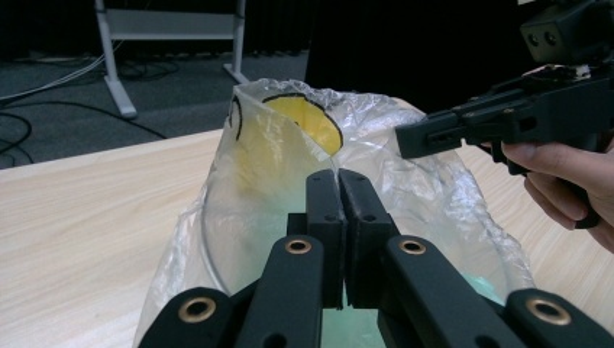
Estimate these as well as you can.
Say the depth of point <160, 152>.
A) 859mm
B) 417mm
C) 1767mm
B)

How far away from the viewer does point <356, 268> sit?
A) 26mm
B) 45mm
C) 80mm
D) 142mm
C)

How far is point <68, 147> beyond point <135, 261> as seen from the camera?
A) 612mm
B) 1059mm
C) 354mm
B)

